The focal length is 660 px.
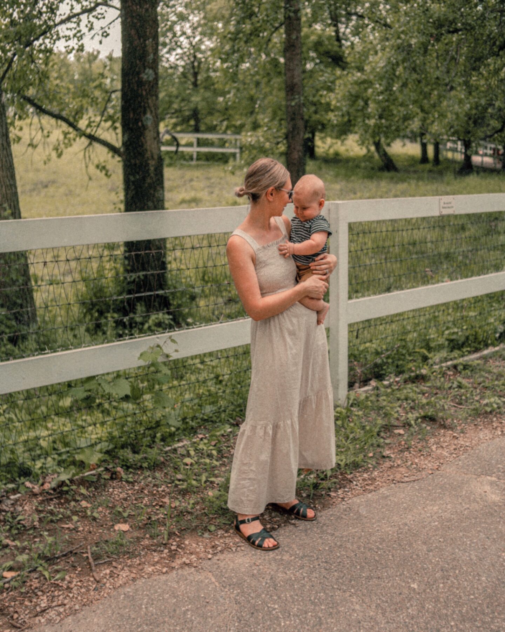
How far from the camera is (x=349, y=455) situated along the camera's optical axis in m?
4.34

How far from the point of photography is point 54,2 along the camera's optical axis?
647cm

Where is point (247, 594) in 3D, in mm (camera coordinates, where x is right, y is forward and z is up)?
(-21, 2969, -1254)

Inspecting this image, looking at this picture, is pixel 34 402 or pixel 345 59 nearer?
pixel 34 402

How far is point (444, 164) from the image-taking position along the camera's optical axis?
1168 inches

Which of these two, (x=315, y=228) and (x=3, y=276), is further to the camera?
(x=3, y=276)

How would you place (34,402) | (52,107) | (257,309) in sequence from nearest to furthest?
(257,309), (34,402), (52,107)

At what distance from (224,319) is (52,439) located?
1.64m

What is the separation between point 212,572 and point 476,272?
179 inches

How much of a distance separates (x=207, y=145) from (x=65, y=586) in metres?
32.2

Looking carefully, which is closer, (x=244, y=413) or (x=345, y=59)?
(x=244, y=413)

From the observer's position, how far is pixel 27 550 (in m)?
3.33

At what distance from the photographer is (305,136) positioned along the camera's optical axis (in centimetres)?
1327

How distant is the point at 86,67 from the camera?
8562mm

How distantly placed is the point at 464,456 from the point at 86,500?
2473mm

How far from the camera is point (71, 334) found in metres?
5.55

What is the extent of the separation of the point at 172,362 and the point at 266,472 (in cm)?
215

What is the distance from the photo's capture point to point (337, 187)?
20.7 meters

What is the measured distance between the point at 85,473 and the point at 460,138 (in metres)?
19.3

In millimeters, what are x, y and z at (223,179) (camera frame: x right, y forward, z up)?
(-995, 22891, 4741)

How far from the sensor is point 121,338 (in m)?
4.54

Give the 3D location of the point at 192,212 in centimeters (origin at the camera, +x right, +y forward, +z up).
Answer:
(-38, 423, 67)

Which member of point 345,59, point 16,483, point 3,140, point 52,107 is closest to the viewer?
point 16,483
